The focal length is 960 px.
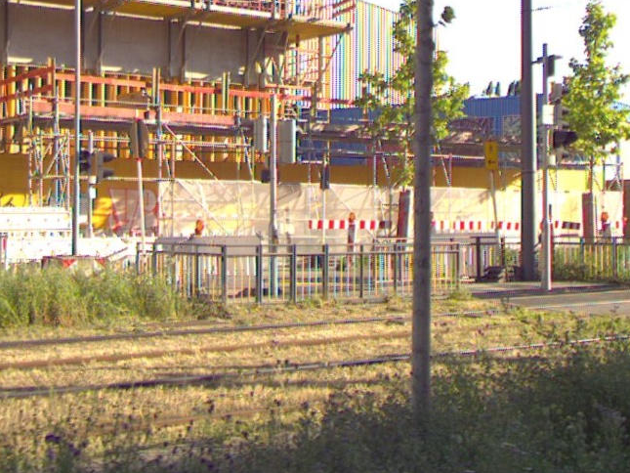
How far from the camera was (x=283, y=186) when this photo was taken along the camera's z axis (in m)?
31.5

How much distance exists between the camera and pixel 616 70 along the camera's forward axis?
35295 mm

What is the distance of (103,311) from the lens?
1270cm

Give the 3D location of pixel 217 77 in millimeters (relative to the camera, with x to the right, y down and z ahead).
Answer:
(-2853, -4418, 27485)

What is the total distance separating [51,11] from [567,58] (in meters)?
18.4

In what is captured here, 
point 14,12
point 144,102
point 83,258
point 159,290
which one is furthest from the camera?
point 14,12

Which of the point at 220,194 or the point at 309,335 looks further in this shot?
the point at 220,194

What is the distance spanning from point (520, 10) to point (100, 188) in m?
12.7

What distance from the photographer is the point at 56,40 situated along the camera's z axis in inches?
1138

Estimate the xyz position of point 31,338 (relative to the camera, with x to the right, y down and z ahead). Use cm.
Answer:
(-324, 112, 1074)

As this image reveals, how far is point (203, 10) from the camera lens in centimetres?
3097

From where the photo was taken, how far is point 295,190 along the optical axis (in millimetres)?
31882

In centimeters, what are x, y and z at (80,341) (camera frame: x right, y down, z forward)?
(-258, 111, 1038)

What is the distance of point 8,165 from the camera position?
25.6 m

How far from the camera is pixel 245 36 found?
33.2 meters

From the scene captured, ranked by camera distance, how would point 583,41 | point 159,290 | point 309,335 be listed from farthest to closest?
point 583,41 > point 159,290 > point 309,335

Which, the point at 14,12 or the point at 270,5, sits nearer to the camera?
the point at 14,12

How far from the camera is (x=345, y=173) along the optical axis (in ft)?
109

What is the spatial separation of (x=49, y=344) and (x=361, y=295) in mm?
6345

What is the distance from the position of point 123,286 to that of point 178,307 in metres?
0.82

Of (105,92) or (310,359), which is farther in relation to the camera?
(105,92)

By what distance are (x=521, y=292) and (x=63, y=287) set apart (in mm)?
7760

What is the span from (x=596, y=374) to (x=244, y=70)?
28.9m
